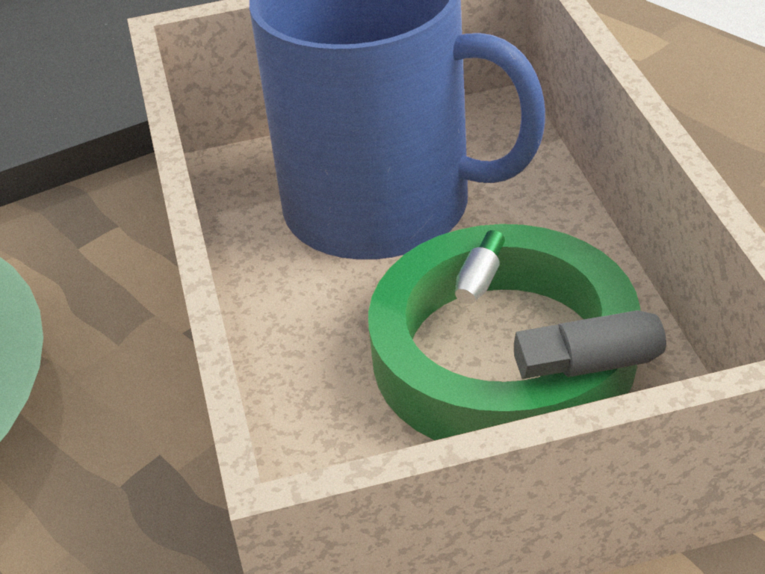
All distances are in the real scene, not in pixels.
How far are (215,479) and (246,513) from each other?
0.110m

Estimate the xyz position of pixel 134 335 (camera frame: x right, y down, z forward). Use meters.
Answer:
(-0.105, 0.021, 0.541)

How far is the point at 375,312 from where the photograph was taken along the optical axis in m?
0.501

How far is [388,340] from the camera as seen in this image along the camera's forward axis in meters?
0.489

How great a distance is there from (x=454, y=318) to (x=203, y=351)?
140mm

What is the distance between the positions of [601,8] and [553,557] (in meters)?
0.381

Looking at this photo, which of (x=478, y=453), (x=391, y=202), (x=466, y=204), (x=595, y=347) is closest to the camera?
(x=478, y=453)

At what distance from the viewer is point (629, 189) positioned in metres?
0.539

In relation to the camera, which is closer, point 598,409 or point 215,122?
point 598,409

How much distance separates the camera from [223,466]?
38.6cm

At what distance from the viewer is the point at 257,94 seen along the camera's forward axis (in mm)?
620

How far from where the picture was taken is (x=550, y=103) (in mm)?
622

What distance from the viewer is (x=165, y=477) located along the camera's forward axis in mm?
482

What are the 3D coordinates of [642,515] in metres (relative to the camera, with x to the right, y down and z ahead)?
(0.085, 0.075, 0.420)

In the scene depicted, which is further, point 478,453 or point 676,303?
point 676,303

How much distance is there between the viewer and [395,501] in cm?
38.4

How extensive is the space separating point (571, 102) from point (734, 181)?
8.3 cm

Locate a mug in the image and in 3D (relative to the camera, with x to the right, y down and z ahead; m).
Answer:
[379,119], at (-0.001, -0.067, 0.513)
